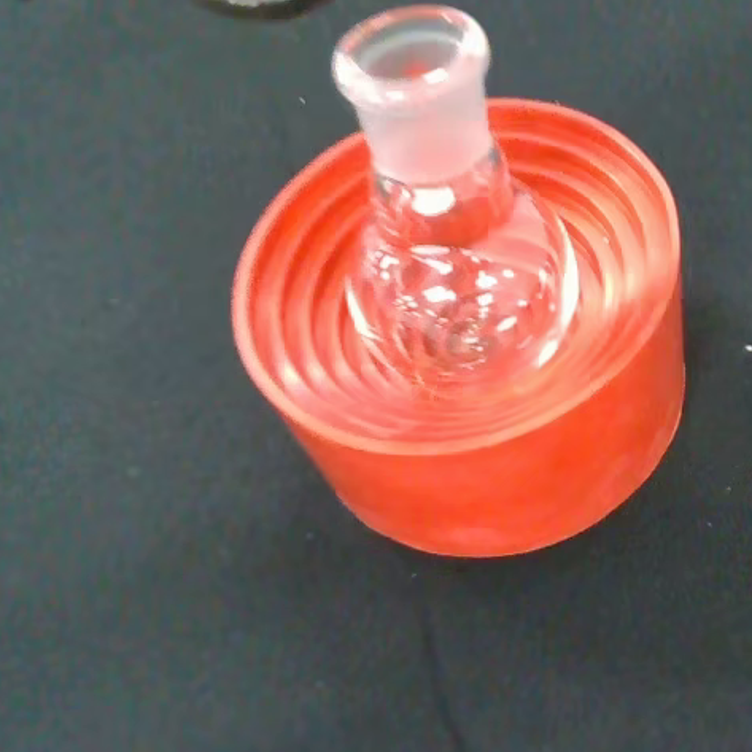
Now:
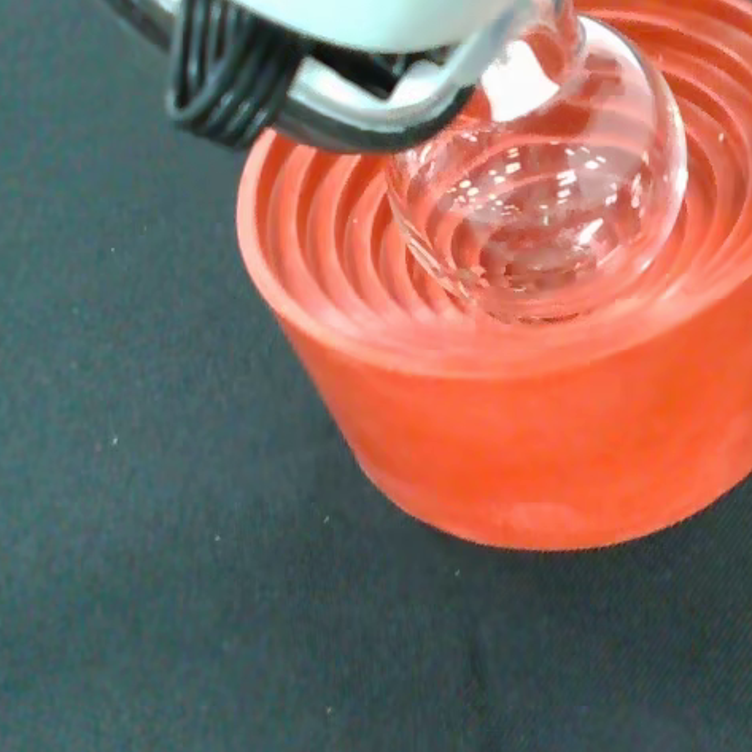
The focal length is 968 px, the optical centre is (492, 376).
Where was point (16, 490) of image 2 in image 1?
[55, 514]
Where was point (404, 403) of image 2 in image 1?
[369, 466]
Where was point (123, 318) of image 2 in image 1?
[129, 364]
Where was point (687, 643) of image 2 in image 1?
[584, 625]
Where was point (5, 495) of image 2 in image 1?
[46, 519]
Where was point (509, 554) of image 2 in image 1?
[452, 559]
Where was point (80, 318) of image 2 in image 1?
[92, 364]
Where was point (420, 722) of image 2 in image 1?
[388, 690]
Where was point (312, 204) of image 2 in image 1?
[290, 297]
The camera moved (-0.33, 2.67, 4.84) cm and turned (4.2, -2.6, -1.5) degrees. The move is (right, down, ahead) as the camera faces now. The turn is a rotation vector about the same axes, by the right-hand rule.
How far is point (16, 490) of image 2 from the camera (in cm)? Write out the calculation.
Match in image 1: (55, 514)
Lens distortion: small
Without the rotation = (55, 514) rotated by (-4.2, 2.6, 1.5) degrees = (97, 573)
Disparity in y = 573 − 490 = 83 px
Pixels from centre = 573 − 376 = 197 px
Depth = (focal length × move down − pixels from centre × move ahead) / disparity = (968 × 2.67 − 197 × 4.84) / 83 = (2584.56 − 953.48) / 83 = 1631.08 / 83 = 19.7 cm
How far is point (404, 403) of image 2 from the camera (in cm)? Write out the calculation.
Match in image 1: (369, 466)
Lens distortion: small
Without the rotation = (369, 466) rotated by (-4.2, 2.6, 1.5) degrees = (409, 535)
Disparity in y = 535 − 403 = 132 px
Pixels from centre = 535 − 376 = 159 px
Depth = (focal length × move down − pixels from centre × move ahead) / disparity = (968 × 2.67 − 159 × 4.84) / 132 = (2584.56 − 769.56) / 132 = 1815 / 132 = 13.8 cm
